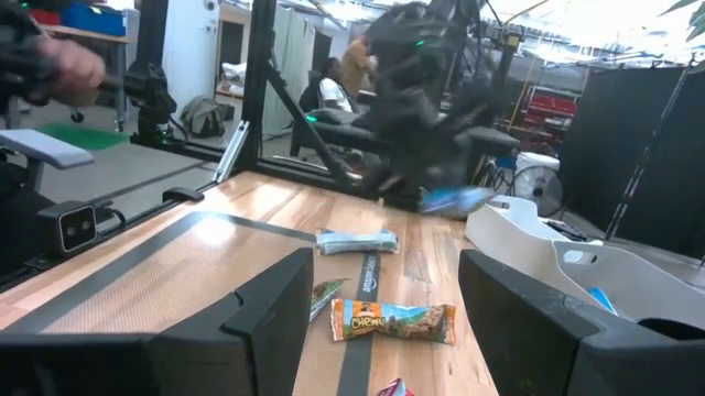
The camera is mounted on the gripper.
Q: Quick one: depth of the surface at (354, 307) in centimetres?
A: Approximately 36 cm.
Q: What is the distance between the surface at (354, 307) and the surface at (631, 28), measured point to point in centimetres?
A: Approximately 471 cm.
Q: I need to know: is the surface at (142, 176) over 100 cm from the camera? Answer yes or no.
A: Yes.
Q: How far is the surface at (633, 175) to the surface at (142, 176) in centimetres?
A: Approximately 449 cm.
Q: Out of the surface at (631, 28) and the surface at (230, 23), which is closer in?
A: The surface at (631, 28).
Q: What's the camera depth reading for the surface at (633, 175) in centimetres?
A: Approximately 356 cm.
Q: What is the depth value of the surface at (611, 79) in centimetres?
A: Approximately 378 cm.
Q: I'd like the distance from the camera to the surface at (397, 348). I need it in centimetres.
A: Approximately 35 cm.
